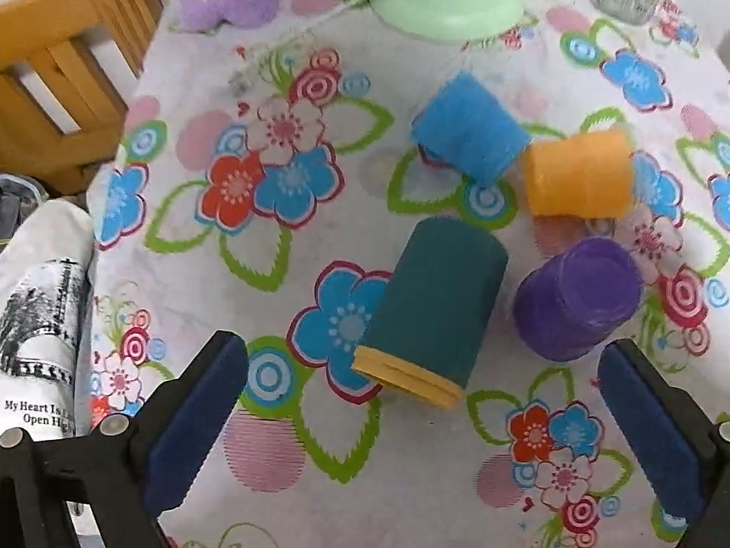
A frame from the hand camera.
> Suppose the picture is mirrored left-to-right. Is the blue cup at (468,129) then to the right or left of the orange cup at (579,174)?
right
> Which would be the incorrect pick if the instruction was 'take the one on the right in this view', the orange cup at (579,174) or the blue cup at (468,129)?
the blue cup
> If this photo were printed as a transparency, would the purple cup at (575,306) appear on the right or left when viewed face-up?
right
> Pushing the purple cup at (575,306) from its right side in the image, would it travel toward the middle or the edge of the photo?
the middle
